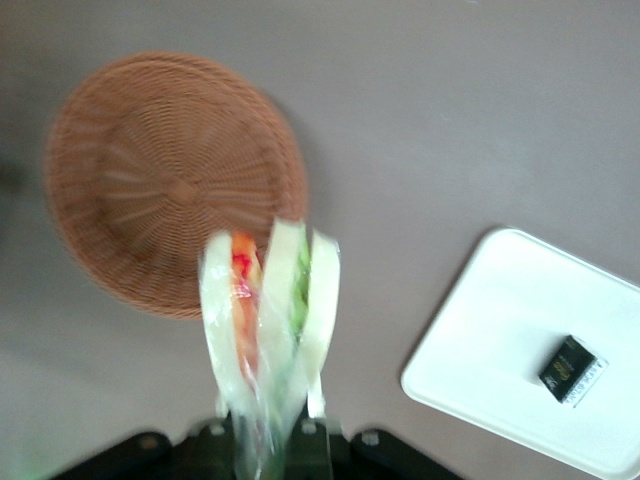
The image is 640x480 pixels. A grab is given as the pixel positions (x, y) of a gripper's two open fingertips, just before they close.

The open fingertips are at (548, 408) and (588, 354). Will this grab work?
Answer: No

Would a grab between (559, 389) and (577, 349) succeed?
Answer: No

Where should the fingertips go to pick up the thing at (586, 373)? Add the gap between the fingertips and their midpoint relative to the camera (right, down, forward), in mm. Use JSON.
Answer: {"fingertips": [[544, 393], [596, 346]], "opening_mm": 87, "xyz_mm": [315, 160, 490]}

